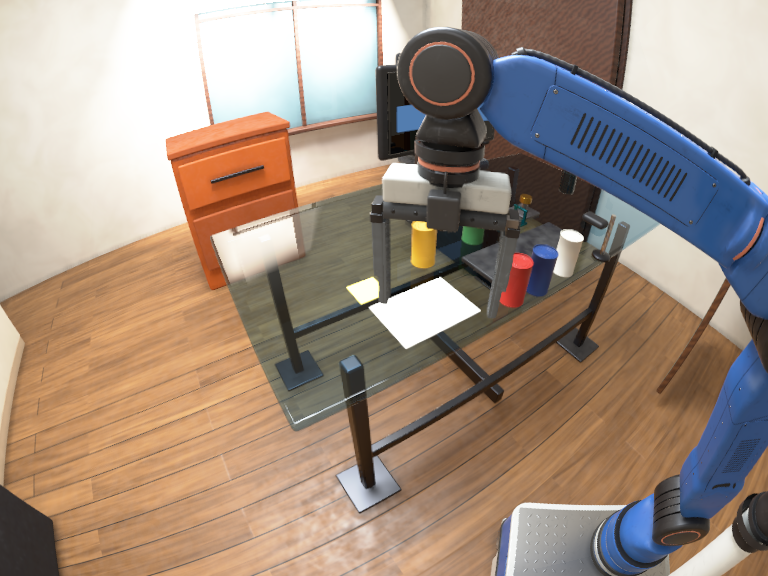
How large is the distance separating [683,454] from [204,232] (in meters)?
2.65

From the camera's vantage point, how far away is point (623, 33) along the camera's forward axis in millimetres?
1580

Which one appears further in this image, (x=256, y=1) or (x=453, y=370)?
(x=256, y=1)

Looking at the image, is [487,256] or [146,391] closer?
[487,256]

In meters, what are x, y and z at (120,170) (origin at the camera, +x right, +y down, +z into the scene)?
(-2.069, -0.922, 2.345)

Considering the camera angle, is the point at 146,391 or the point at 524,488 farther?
the point at 146,391

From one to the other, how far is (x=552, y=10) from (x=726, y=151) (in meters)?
1.41

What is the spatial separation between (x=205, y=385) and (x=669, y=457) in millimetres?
2149

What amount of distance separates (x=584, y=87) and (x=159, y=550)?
5.470 feet

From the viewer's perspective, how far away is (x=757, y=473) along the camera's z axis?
0.99 m

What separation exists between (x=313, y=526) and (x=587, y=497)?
1.02 metres

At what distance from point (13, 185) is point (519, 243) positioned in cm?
342.8

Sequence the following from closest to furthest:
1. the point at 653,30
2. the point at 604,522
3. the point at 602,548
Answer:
the point at 602,548
the point at 604,522
the point at 653,30

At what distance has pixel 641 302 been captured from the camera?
6.503 ft

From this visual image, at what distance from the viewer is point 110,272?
236.5cm

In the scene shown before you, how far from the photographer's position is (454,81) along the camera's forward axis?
10.68 inches

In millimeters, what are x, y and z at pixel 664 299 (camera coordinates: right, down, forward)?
(1846, 76, 1994)

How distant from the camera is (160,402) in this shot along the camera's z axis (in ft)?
4.94

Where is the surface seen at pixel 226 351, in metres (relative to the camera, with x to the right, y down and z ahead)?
(-0.799, 0.322, 1.773)

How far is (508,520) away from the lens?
3.063 ft

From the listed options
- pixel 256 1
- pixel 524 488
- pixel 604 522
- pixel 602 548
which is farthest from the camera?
pixel 256 1

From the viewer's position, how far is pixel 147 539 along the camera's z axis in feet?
3.26

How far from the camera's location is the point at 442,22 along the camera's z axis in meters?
2.83
